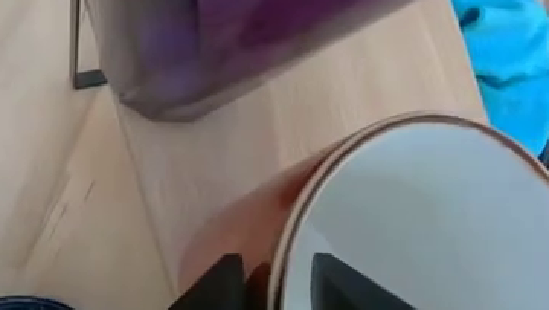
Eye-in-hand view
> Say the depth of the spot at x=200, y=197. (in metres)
The spot at x=200, y=197 has a depth from the camera of 0.221 m.
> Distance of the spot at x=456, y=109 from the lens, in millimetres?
From the lens, the spot at x=456, y=109 is about 292 mm away.
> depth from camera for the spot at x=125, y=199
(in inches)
The estimated depth of the spot at x=125, y=199 from the camera is 13.7 in.
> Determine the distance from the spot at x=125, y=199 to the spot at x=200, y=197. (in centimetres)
A straight line from the spot at x=125, y=199 to the spot at x=200, y=197 would be 14.8 cm long.
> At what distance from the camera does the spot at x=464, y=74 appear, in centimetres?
Seen from the camera, the spot at x=464, y=74 lies at a depth of 29.9 cm.
